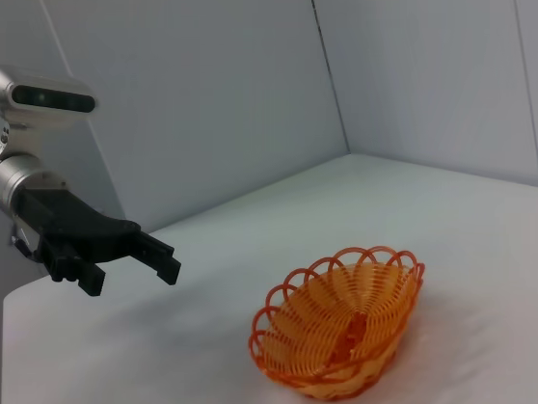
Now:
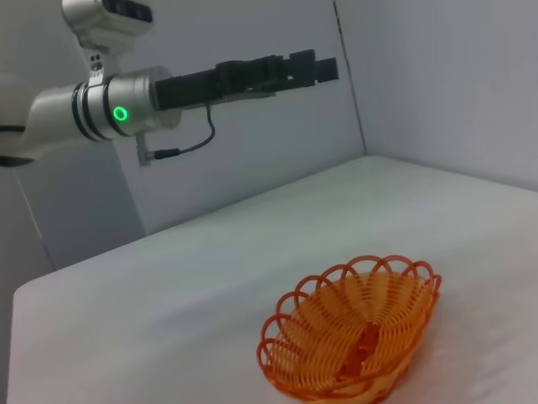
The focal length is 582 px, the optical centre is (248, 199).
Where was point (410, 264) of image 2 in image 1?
[394, 254]
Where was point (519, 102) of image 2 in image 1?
[496, 97]
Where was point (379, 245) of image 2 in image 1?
[364, 239]
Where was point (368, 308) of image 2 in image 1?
[355, 298]
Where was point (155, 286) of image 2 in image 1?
[146, 286]
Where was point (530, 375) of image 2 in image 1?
[512, 356]
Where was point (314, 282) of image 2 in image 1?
[302, 274]
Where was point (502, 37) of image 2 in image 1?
[478, 34]
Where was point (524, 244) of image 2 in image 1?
[503, 233]
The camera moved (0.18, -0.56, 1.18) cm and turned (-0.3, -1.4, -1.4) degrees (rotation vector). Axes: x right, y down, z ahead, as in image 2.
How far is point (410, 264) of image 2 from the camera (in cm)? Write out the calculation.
In image 1: (394, 254)
Lens distortion: small
With the camera's turn undone = (394, 254) rotated by (0.3, 1.4, 1.4) degrees = (408, 255)
Disparity in y = 255 - 264 = -9 px, too small to triangulate
Depth ~ 47.8 cm
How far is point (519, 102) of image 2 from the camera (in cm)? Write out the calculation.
In image 1: (496, 97)
Lens distortion: small
With the camera's turn undone = (496, 97) rotated by (0.3, 1.4, 1.4) degrees = (516, 99)
Disparity in x = 516 - 519 = -3 px, too small to triangulate
Depth ~ 63.8 cm
